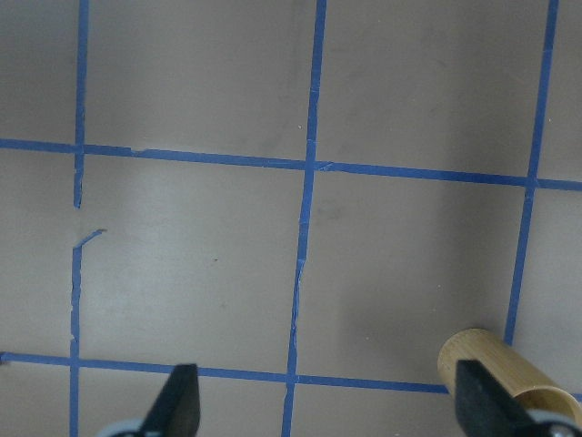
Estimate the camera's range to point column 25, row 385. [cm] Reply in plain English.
The depth of point column 25, row 385 is 48.1 centimetres.
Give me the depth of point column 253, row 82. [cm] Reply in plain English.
The camera is separated from point column 253, row 82 by 44.1 centimetres.
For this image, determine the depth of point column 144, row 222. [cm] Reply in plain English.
The camera depth at point column 144, row 222 is 45.9 centimetres.
